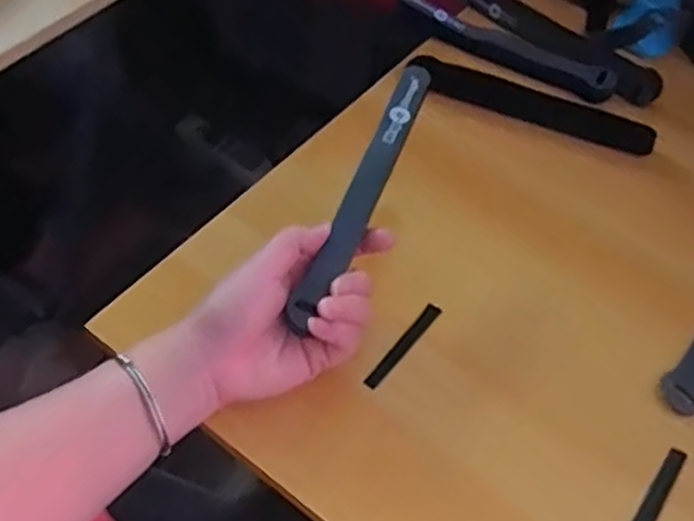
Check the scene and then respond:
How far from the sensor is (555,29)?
0.68 m

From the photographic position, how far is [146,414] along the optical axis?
1.169 ft

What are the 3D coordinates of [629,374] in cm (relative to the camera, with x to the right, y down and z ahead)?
(17.9, 7.2, 45.3)

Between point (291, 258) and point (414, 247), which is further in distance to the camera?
point (414, 247)

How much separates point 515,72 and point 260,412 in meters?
0.38

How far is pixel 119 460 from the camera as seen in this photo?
34.5 centimetres

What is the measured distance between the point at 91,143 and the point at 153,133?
131 millimetres

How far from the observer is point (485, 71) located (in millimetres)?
620

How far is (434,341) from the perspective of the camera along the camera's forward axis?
1.470ft

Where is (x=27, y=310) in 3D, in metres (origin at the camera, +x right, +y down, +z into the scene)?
(-0.417, 0.066, 0.931)

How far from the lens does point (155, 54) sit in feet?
3.11

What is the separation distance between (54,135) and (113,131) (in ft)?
0.30

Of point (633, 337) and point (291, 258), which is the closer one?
point (291, 258)

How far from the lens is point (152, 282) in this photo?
45.9 centimetres

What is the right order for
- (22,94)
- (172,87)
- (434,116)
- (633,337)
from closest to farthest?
(633,337)
(434,116)
(22,94)
(172,87)

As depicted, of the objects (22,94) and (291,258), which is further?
(22,94)

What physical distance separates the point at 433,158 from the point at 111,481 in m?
0.32

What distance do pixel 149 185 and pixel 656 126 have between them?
69.4cm

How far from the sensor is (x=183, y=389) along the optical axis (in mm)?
370

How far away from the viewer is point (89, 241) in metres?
0.97

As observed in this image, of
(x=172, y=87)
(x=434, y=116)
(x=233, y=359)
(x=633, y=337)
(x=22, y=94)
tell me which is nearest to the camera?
(x=233, y=359)

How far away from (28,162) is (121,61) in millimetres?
172

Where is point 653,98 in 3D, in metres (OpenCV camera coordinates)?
(0.269, -0.142, 0.628)
